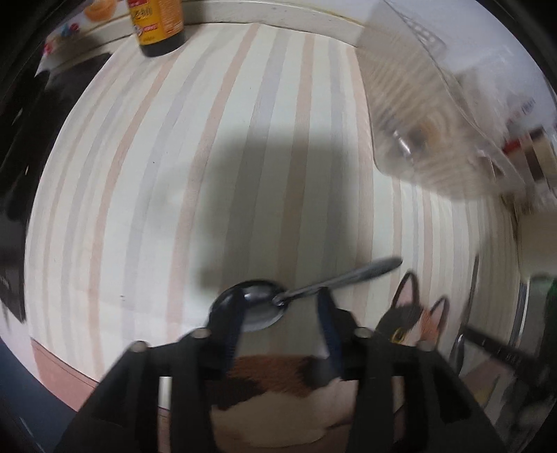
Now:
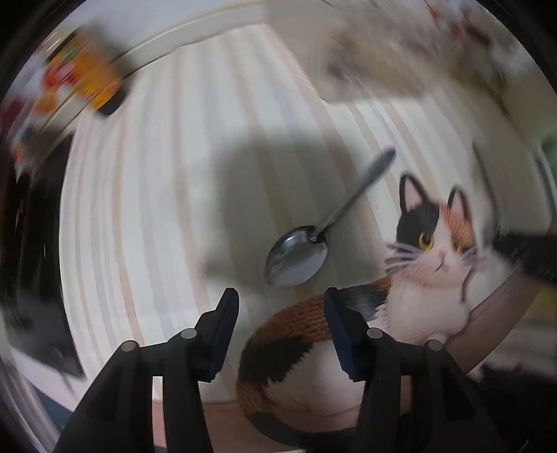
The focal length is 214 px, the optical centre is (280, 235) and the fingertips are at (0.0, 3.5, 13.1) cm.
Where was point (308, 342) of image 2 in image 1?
[263, 388]
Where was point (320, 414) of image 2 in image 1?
[250, 445]
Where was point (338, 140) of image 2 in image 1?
[369, 217]
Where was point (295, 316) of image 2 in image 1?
[259, 364]
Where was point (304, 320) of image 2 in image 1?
[266, 370]
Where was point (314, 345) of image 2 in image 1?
[267, 392]
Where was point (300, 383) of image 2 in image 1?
[239, 417]
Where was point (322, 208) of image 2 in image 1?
[324, 273]
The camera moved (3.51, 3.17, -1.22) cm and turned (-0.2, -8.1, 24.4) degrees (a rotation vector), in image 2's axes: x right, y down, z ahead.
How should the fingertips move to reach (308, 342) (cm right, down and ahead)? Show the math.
In image 1: (263, 388)
Lens distortion: too large to triangulate
Depth by eye ≈ 14.6 cm
Right of the camera ≈ 2.1 cm
Down from the camera ≈ 8.0 cm
From the fingertips = (right, down, depth) − fingertips = (2.1, 8.0, 14.6) − (0.0, 3.5, 13.1) = (2.1, 4.5, 1.5) cm
Between the fingers? no
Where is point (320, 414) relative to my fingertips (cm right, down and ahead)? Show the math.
In image 1: (250, 445)
Lens distortion: too large to triangulate
Depth by eye ≈ 13.5 cm
Right of the camera ≈ 3.5 cm
Down from the camera ≈ 15.5 cm
From the fingertips = (right, down, depth) − fingertips = (3.5, 15.5, 13.5) − (0.0, 3.5, 13.1) = (3.5, 12.0, 0.4) cm
Between the fingers? no
